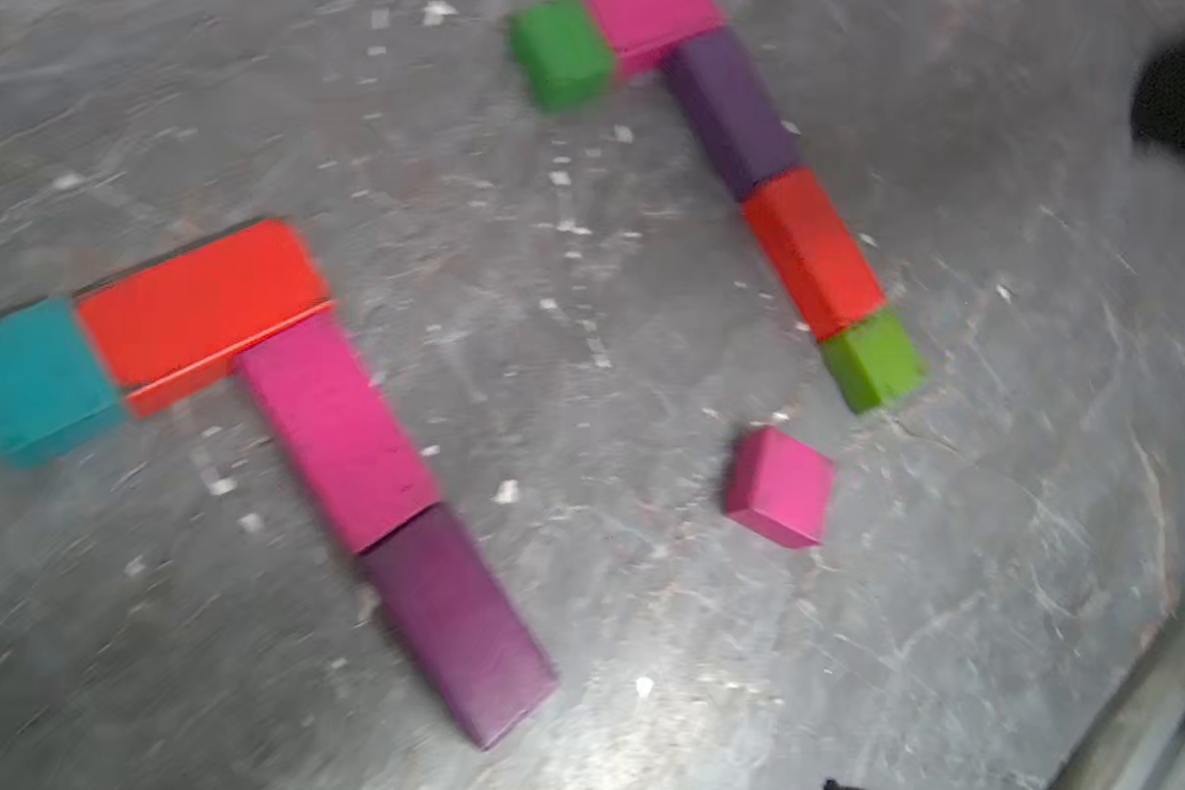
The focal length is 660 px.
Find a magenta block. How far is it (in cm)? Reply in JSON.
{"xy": [773, 499], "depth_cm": 22.3}
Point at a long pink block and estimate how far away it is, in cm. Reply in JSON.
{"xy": [356, 458], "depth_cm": 18.4}
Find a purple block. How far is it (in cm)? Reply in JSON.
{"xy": [479, 658], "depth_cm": 18.3}
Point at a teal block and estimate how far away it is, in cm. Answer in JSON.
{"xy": [23, 364], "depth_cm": 16.2}
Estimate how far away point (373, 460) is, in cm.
18.5
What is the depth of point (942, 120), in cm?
32.2
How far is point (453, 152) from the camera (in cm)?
23.1
